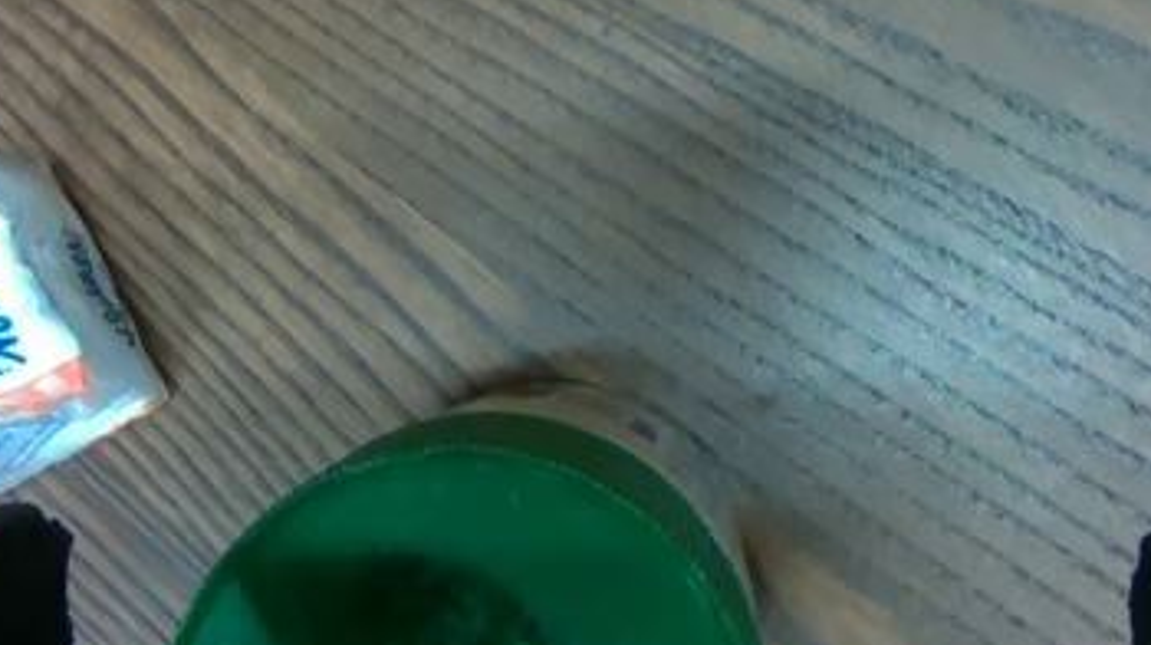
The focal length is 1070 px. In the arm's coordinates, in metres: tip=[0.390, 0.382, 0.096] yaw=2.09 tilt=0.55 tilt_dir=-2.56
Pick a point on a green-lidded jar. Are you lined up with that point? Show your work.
Green-lidded jar: pixel (471, 613)
Where the gripper would land: (630, 531)
Gap right in the picture: about -0.016 m
Gap up in the picture: about -0.008 m
Picture right, in the arm's axes = (cos(yaw), sin(yaw)) = (cos(2.09), sin(2.09)) = (-0.496, 0.868)
Picture up, in the arm's axes = (-sin(yaw), cos(yaw)) = (-0.868, -0.496)
Move = gap right * picture right + gap up * picture up = -0.016 * (-0.496, 0.868) + (-0.008) * (-0.868, -0.496) = (0.015, -0.010) m
Target = tip + move = (0.390, 0.382) + (0.015, -0.010) = (0.405, 0.372) m
Distance to move = sqrt(0.015^2 + (-0.010)^2) = 0.018 m
Lined up (within 0.02 m)? 0.018 < 0.02, so yes
